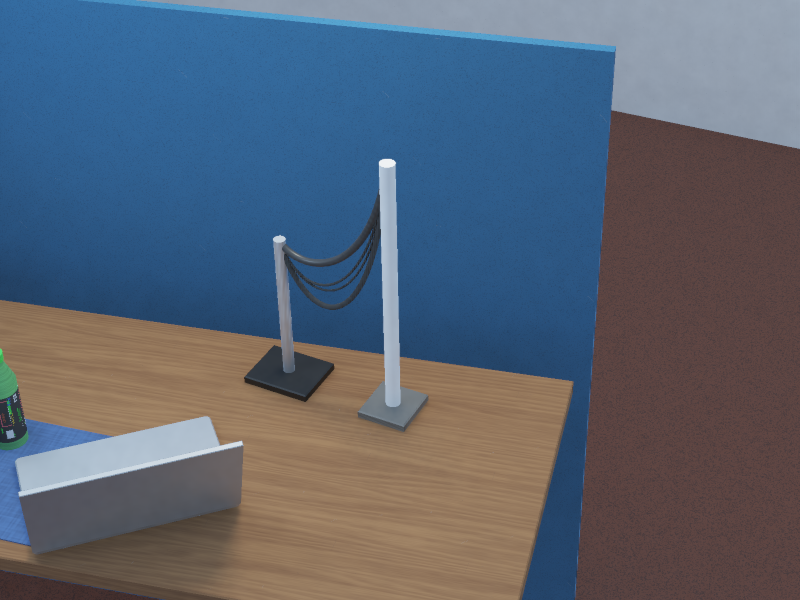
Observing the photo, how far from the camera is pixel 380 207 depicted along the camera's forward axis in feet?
7.17

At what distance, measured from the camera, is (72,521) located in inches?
83.09

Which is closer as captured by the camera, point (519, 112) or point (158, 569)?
point (158, 569)

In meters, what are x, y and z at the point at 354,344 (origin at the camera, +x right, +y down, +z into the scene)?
(-0.083, 0.081, 2.756)

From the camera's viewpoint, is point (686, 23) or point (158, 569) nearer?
point (158, 569)

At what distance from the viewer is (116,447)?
233.0 centimetres

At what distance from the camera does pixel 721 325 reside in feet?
13.38

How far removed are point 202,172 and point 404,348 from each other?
47.8 cm

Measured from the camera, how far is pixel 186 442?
2337 mm

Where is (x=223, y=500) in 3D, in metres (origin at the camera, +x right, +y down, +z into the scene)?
(-0.256, 0.291, 2.205)

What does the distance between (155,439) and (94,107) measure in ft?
2.02

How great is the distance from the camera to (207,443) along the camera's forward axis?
2.33 m

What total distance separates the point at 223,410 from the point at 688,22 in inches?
110.59

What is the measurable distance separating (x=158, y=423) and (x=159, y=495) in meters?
0.28

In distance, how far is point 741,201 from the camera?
457.2 cm

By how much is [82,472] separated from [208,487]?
0.24 m

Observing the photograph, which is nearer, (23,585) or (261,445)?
(261,445)

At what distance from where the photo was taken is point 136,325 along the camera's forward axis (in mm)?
2605

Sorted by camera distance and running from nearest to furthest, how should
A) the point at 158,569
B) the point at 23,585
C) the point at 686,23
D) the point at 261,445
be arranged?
the point at 158,569
the point at 261,445
the point at 23,585
the point at 686,23

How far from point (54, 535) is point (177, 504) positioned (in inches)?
6.90

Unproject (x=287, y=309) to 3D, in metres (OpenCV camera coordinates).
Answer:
(-0.177, 0.015, 2.395)

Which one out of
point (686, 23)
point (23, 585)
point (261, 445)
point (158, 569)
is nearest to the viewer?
point (158, 569)

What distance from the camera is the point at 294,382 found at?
8.034 ft
